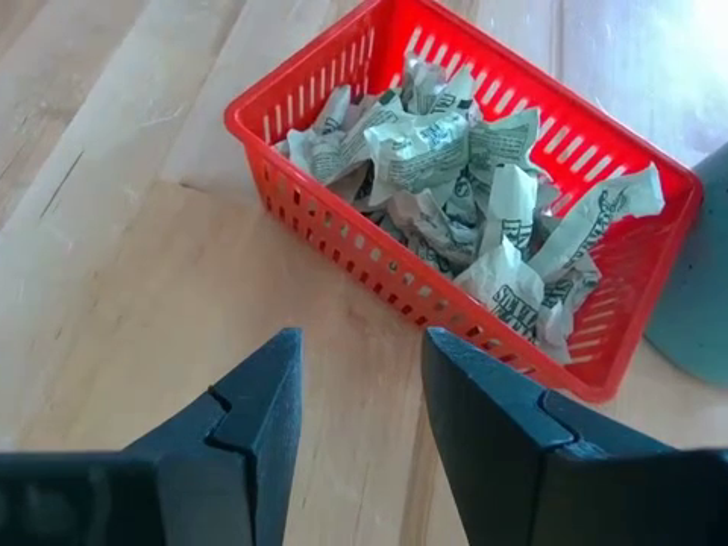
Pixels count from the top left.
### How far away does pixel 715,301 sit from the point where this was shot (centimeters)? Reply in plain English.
As far as I can tell, pixel 715,301 is 19.3 centimeters from the camera.

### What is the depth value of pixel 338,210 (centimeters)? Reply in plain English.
In this image, the depth of pixel 338,210 is roughly 15.5 centimeters.

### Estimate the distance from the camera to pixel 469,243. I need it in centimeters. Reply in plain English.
Pixel 469,243 has a depth from the camera of 18.5 centimeters.

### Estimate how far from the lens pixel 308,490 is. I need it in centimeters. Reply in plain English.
The z-distance from the camera to pixel 308,490 is 16.8 centimeters.

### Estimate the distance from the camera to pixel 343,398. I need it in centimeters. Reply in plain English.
Relative to the camera, pixel 343,398 sits at a depth of 18.5 centimeters.

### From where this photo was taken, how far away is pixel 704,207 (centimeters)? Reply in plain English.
The camera sees pixel 704,207 at a depth of 19.3 centimeters.

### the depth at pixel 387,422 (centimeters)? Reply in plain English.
Along the camera's viewing axis, pixel 387,422 is 18.6 centimeters out.

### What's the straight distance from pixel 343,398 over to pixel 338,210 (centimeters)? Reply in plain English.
The vector from pixel 343,398 to pixel 338,210 has a length of 7.3 centimeters.

